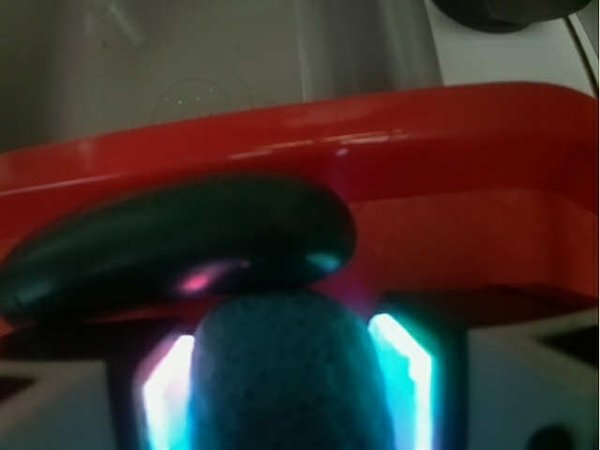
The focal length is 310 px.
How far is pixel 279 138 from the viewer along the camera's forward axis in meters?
0.059

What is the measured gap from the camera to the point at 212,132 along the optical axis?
61mm

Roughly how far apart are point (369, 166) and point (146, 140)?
0.150ft

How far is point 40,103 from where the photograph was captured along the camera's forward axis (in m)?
0.138

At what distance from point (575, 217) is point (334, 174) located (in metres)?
0.056

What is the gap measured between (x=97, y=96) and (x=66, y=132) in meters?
0.023

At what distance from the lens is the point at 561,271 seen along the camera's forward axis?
0.063 metres

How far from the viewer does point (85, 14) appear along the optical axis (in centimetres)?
14.8

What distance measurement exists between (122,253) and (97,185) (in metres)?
0.020

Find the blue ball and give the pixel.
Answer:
[282,376]

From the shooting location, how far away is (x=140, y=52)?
5.71 inches

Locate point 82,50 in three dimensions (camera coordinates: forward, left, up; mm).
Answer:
(147, 103, 92)

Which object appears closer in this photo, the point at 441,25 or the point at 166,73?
the point at 441,25

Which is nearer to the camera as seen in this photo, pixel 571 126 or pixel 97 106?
pixel 571 126

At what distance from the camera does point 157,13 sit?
14.6 cm

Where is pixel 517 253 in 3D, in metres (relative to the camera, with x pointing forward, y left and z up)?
(0.064, -0.051, -0.005)

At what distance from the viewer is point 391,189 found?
66 millimetres
